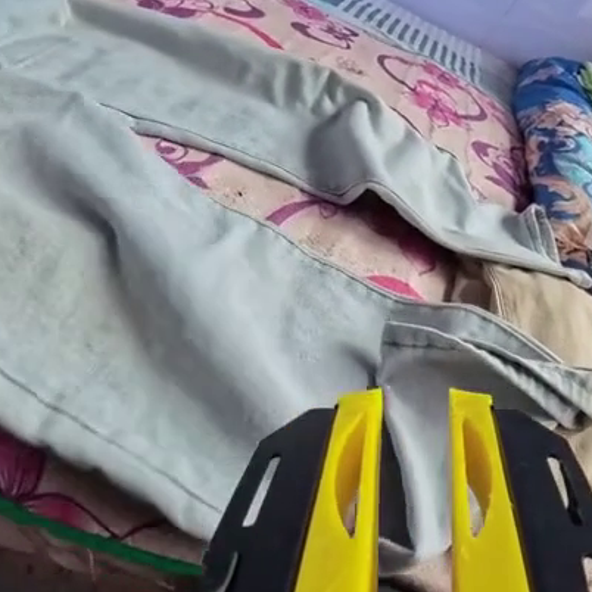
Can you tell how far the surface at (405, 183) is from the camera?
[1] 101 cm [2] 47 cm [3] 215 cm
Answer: [2]
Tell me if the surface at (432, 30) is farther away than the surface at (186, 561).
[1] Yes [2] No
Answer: [1]
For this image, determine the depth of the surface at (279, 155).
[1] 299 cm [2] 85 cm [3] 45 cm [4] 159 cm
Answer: [3]
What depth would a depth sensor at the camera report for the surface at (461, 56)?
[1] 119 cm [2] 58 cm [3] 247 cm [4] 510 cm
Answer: [1]
